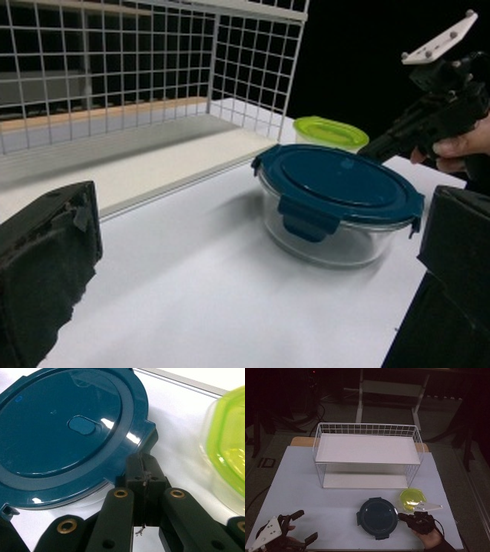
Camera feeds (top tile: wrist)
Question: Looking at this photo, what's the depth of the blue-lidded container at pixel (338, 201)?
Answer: 278 mm

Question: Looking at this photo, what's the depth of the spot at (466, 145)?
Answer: 353 mm

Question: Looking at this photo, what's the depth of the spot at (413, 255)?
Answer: 344 mm

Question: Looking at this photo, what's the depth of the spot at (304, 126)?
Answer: 470 mm

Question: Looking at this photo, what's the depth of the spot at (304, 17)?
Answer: 432 mm

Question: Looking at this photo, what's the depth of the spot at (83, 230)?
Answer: 80 mm

